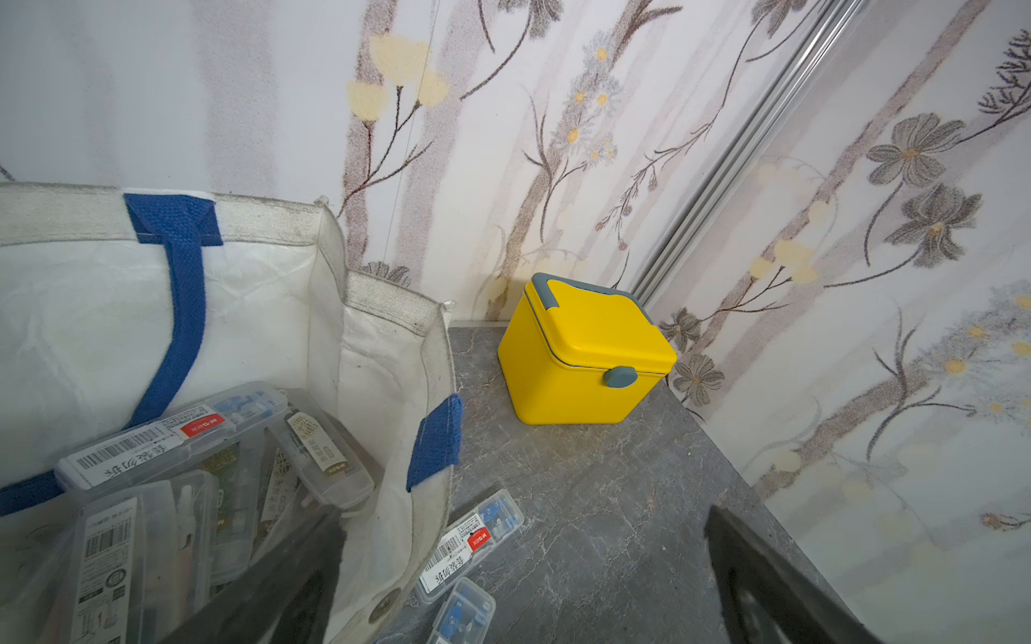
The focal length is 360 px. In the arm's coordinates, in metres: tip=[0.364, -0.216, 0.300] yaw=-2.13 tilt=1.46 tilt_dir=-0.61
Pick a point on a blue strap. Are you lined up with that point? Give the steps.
Blue strap: at (438, 441)
Spot straight below the gripper: below the image
Offset right in the image ~ -0.016 m
Offset up in the image ~ 0.069 m
Image right, in the arm's axes = (cos(yaw), sin(yaw)) = (cos(-2.13), sin(-2.13)) = (-0.531, -0.848)
Image up, in the arm's axes = (-sin(yaw), cos(yaw)) = (0.848, -0.531)
Move = offset right * image right + offset up * image up = -0.016 * (-0.531, -0.848) + 0.069 * (0.848, -0.531) = (0.067, -0.023) m
Target = tip + move = (0.364, -0.216) + (0.067, -0.023) = (0.431, -0.239) m
Distance to move = sqrt(0.067**2 + (-0.023)**2) = 0.071 m
Lined up (within 0.02 m)? 0.071 >= 0.02, so no
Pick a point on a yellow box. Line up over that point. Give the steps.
Yellow box: at (585, 354)
Spot straight below the gripper: below the image
Offset right in the image ~ 0.142 m
Offset up in the image ~ 0.284 m
Image right, in the arm's axes = (cos(yaw), sin(yaw)) = (cos(-2.13), sin(-2.13)) = (-0.531, -0.848)
Image up, in the arm's axes = (-sin(yaw), cos(yaw)) = (0.848, -0.531)
Move = offset right * image right + offset up * image up = 0.142 * (-0.531, -0.848) + 0.284 * (0.848, -0.531) = (0.165, -0.271) m
Target = tip + move = (0.364, -0.216) + (0.165, -0.271) = (0.529, -0.487) m
Distance to move = sqrt(0.165**2 + (-0.271)**2) = 0.317 m
Already lined up (within 0.02 m)? 0.317 >= 0.02, so no
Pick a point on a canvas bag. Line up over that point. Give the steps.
Canvas bag: at (313, 325)
Spot straight below the gripper: below the image
Offset right in the image ~ -0.127 m
Offset up in the image ~ 0.197 m
Image right, in the arm's axes = (cos(yaw), sin(yaw)) = (cos(-2.13), sin(-2.13)) = (-0.531, -0.848)
Image up, in the arm's axes = (-sin(yaw), cos(yaw)) = (0.848, -0.531)
Move = offset right * image right + offset up * image up = -0.127 * (-0.531, -0.848) + 0.197 * (0.848, -0.531) = (0.234, 0.003) m
Target = tip + move = (0.364, -0.216) + (0.234, 0.003) = (0.598, -0.213) m
Distance to move = sqrt(0.234**2 + 0.003**2) = 0.234 m
Already lined up (within 0.02 m)? 0.234 >= 0.02, so no
